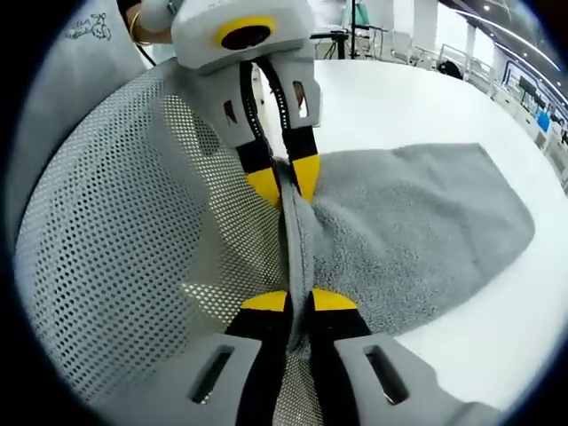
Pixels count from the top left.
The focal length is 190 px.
is the spot at pixel [191, 350] nearer to camera compared to the spot at pixel [241, 119]
Yes or no?
Answer:
yes
is the spot at pixel [428, 194] nearer to camera compared to the spot at pixel [303, 353]
Yes or no?
Answer:
no
is the spot at pixel [421, 268] nearer to camera compared to the spot at pixel [316, 310]
Yes or no?
Answer:
no
Could you work out the distance between the spot at pixel [303, 353] and the spot at pixel [191, 350] (cm)?
Answer:
7.7 cm
